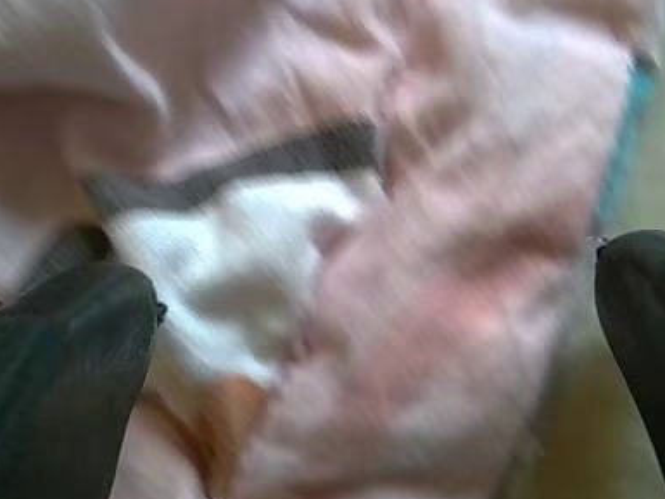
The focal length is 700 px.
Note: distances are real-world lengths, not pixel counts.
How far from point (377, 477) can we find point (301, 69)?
2.81 inches

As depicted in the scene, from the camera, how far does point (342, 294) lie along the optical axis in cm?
11.3

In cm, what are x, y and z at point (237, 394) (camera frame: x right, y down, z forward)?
(-1.6, 2.4, 11.4)

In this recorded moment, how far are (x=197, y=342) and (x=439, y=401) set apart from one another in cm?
4.1

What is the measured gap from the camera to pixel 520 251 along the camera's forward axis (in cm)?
11.0

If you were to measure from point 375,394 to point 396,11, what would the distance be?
0.068 m

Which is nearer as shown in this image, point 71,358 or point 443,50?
point 71,358

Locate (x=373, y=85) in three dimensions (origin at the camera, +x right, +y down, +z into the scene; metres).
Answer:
(0.007, -0.029, 0.122)

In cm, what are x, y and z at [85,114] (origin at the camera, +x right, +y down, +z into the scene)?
(-4.0, -2.2, 11.4)

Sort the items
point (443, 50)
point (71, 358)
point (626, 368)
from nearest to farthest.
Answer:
point (71, 358) → point (626, 368) → point (443, 50)

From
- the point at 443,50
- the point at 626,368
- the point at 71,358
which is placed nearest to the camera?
the point at 71,358

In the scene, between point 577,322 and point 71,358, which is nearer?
point 71,358

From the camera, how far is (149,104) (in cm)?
11.8

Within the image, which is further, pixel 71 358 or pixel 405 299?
pixel 405 299

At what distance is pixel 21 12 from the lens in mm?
100

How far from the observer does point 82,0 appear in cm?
10.3

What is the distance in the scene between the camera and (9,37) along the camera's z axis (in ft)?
0.332

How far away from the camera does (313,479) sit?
11.2cm

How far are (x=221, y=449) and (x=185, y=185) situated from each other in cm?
4.5

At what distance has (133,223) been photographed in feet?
0.382

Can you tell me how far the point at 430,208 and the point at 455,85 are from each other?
0.022 m

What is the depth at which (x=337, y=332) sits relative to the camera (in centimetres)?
11.2
